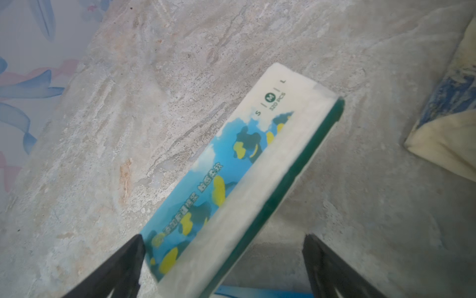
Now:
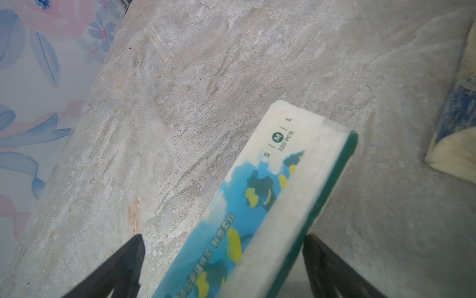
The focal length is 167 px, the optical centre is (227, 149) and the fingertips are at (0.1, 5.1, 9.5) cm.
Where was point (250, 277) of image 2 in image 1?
[231, 218]
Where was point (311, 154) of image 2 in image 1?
[299, 115]
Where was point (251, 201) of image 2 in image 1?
[238, 153]
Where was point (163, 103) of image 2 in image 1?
[161, 69]
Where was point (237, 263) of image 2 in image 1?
[220, 206]
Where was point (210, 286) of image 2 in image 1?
[193, 225]
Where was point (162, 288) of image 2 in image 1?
[147, 224]
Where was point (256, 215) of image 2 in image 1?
[241, 166]
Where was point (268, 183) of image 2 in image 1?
[256, 138]
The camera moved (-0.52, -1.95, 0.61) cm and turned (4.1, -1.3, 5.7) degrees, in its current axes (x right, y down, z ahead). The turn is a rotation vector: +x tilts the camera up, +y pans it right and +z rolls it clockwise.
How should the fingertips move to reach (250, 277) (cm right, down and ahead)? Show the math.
In image 1: (231, 218)
Lens distortion: small
Corrected for the turn = (231, 218) rotated by (-4.1, 1.3, -5.7) degrees = (243, 232)
Shift in y = 232 − 277 = -45 px
Pixels from centre = 232 − 149 = 83 px
Depth = (focal length × move down − pixels from centre × move ahead) ÷ shift = (167 × (-1.95) − 83 × 0.61) ÷ (-45) = (-325.65 − 50.63) ÷ (-45) = -376.28 ÷ (-45) = 8.4 cm
Right of the camera ≈ 1.2 cm
Down from the camera ≈ 6.0 cm
From the fingertips = (right, down, depth) − fingertips = (1.2, 6.0, 8.4) − (0.1, 5.1, 9.5) = (1.1, 0.9, -1.1) cm
Is that point where the fingertips would close? yes
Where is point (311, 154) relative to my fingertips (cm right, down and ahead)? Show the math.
In image 1: (299, 115)
Lens distortion: small
Corrected for the turn = (299, 115) rotated by (-4.1, 1.3, -5.7) degrees = (299, 120)
Shift in y = 120 − 154 = -34 px
Pixels from centre = 120 − 149 = -29 px
Depth = (focal length × move down − pixels from centre × move ahead) ÷ shift = (167 × (-1.95) − (-29) × 0.61) ÷ (-34) = (-325.65 − (-17.69)) ÷ (-34) = -307.96 ÷ (-34) = 9.1 cm
Right of the camera = (x − centre x) × depth ÷ focal length = (311 − 227) × 9.1 ÷ 167 = 4.6 cm
Down from the camera = (y − centre y) × depth ÷ focal length = (154 − 149) × 9.1 ÷ 167 = 0.3 cm
From the fingertips = (right, down, depth) − fingertips = (4.6, 0.3, 9.1) − (0.1, 5.1, 9.5) = (4.5, -4.8, -0.4) cm
Is that point where the fingertips would close? no
